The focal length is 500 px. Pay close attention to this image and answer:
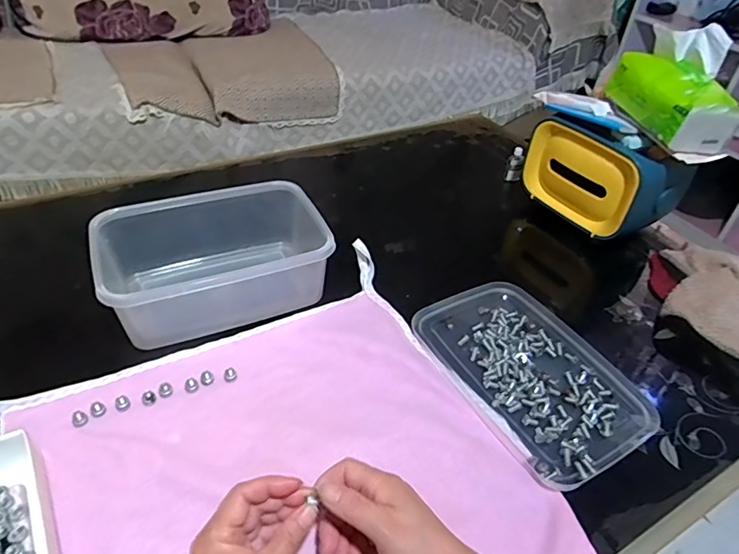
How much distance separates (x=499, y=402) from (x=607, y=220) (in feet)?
1.127

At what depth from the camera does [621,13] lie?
223.2 cm

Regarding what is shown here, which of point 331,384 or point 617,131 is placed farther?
point 617,131

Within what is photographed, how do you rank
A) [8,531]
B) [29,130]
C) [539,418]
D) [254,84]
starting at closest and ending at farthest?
[8,531], [539,418], [29,130], [254,84]

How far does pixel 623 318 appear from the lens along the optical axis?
2.043 feet

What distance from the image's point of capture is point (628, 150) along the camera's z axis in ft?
2.109

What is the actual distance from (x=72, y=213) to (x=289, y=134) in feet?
2.547

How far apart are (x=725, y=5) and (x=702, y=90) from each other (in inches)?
81.40

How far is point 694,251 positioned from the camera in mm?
660

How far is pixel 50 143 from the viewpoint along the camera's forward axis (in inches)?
42.72

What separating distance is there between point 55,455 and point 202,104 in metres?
0.969

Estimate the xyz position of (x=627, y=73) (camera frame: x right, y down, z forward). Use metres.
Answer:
(0.343, -0.271, 0.654)

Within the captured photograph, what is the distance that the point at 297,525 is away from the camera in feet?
1.145

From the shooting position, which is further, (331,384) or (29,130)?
(29,130)

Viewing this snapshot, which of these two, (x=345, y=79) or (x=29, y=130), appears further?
(x=345, y=79)

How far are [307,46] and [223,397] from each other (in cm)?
129.2

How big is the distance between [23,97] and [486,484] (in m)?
1.221

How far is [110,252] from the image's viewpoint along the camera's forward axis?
0.568m

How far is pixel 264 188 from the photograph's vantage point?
2.022ft

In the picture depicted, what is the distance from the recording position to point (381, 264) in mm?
668

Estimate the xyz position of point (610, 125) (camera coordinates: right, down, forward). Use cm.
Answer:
(32.0, -20.1, 65.4)

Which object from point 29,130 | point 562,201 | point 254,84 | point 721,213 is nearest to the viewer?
point 562,201

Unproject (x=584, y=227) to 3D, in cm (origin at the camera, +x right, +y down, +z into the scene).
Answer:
(31.3, -7.2, 72.0)
